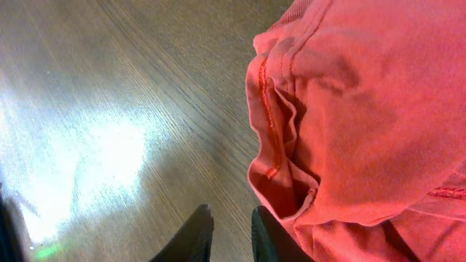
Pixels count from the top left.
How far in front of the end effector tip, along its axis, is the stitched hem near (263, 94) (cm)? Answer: Roughly 7 centimeters.
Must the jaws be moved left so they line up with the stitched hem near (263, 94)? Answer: no
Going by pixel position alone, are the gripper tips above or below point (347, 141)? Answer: Below.
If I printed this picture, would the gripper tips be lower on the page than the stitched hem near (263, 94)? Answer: Yes.
